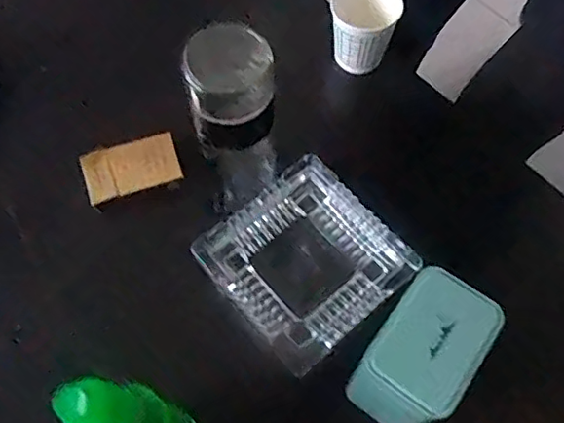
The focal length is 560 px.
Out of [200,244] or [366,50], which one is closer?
[200,244]

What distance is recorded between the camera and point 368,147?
730 mm

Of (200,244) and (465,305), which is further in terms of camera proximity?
(200,244)

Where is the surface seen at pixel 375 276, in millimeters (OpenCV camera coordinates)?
(86, 59, 518)

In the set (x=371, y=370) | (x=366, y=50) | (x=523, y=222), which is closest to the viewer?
(x=371, y=370)

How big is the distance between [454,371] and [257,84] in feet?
0.770

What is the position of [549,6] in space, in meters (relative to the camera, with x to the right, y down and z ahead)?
(0.271, -0.207, 0.569)

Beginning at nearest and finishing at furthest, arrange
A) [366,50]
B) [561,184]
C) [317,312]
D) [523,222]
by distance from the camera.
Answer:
[317,312] → [366,50] → [523,222] → [561,184]

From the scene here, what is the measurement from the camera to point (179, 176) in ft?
1.806

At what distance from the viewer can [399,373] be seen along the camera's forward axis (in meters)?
0.358

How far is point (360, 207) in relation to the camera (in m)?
0.527

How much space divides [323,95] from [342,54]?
4.53 inches

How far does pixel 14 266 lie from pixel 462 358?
48.7 cm

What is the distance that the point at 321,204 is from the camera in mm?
546

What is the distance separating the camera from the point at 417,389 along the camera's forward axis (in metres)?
0.351

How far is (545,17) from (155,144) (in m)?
0.416

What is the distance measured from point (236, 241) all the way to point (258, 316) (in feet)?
0.242

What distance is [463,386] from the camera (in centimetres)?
35.2

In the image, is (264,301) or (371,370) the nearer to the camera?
(371,370)

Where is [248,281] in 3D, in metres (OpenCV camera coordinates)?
(-0.030, 0.064, 0.518)

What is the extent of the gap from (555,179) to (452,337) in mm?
757

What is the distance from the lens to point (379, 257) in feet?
1.711

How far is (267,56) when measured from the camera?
401mm
